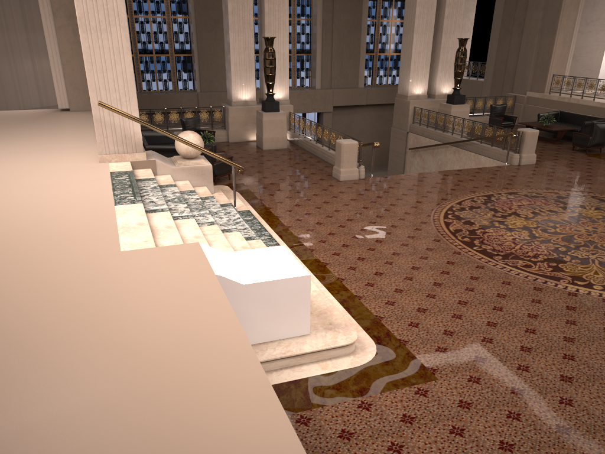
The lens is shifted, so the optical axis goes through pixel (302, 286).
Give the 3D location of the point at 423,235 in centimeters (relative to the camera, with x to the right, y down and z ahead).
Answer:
(194, -82, 833)

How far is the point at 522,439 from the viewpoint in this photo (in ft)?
13.7

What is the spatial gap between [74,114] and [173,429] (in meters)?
12.7

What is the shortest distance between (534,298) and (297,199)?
5.06 m

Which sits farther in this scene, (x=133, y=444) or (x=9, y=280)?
(x=9, y=280)

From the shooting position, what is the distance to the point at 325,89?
22324mm

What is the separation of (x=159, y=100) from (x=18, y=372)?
1906 cm

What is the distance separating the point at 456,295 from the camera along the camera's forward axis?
645cm

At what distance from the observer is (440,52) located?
1658 cm

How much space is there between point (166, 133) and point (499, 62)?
1607 cm

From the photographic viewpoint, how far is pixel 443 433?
166 inches

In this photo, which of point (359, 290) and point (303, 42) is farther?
point (303, 42)

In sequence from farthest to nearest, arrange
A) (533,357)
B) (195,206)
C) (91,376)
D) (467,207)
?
(467,207) > (195,206) > (533,357) > (91,376)

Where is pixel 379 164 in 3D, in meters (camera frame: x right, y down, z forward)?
(3.73, -5.95, 25.37)

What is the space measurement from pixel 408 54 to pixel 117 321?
1544cm

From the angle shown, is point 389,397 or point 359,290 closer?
point 389,397

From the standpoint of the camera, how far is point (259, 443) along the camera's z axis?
274 centimetres

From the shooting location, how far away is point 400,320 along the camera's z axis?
5.88m

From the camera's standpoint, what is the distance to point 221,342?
3.62m

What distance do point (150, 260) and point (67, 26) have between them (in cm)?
1106

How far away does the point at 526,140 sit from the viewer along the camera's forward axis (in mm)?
12655

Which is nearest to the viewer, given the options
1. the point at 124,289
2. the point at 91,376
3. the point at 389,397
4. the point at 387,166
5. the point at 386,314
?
the point at 91,376

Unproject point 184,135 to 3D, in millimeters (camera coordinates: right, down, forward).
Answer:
(-2047, -2610, 8994)
